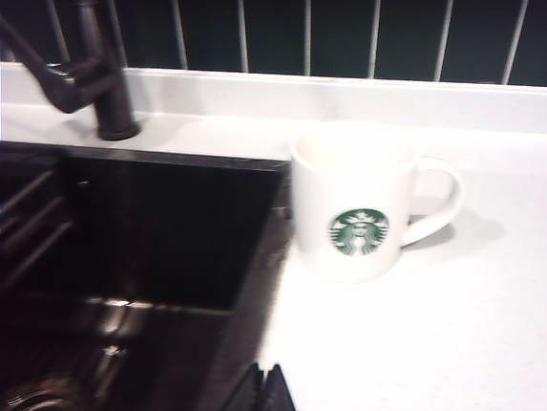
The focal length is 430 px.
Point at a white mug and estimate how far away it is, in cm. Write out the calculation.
Position in the image: (378, 159)
Edge pixels: (292, 201), (462, 201)
Span in pixels = 462 - 292 = 170 px
Real span ≈ 12.4 cm
Distance = focal length * real span / span in pixels = 430 * 12.4 / 170 = 31.4 cm
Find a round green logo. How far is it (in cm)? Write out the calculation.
Position in the image: (357, 232)
Edge pixels: (329, 231), (387, 231)
Span in pixels = 387 - 329 = 58 px
Real span ≈ 3.8 cm
Distance = focal length * real span / span in pixels = 430 * 3.8 / 58 = 28.2 cm
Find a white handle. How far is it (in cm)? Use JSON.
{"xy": [435, 221], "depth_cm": 32.9}
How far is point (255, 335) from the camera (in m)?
0.268
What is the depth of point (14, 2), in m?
0.524
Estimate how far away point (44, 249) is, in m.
0.451
